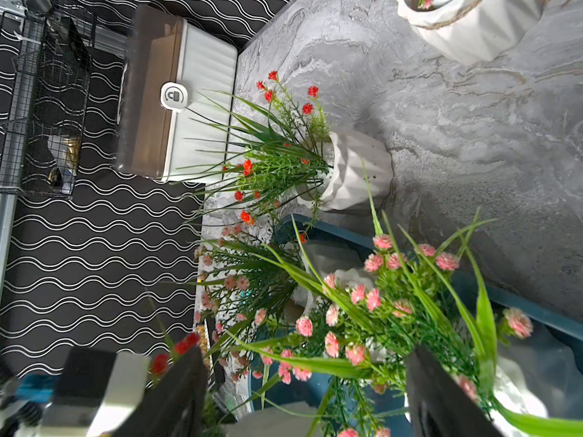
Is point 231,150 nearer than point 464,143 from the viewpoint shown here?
No

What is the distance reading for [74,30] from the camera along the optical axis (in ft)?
1.971

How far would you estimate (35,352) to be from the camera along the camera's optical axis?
67.7cm

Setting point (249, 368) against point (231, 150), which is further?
point (231, 150)

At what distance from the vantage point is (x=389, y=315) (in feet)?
0.495

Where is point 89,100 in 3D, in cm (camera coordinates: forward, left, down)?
(70.4, 46.2, -25.6)

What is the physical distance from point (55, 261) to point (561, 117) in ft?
2.854

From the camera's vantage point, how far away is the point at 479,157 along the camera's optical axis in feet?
0.818

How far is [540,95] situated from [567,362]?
17.4 cm

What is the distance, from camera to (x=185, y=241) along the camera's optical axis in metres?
0.833

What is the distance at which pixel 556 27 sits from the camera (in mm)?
207

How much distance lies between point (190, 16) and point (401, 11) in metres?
0.571

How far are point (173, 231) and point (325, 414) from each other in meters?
0.700

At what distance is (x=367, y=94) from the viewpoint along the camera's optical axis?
0.358 m

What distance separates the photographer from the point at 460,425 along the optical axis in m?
0.068

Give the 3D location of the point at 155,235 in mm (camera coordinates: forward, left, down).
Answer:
(795, 343, 37)

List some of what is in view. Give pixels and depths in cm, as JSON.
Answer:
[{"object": "red-flowered pot", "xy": [356, 171], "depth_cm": 29.2}]

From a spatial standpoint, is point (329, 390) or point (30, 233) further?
point (30, 233)
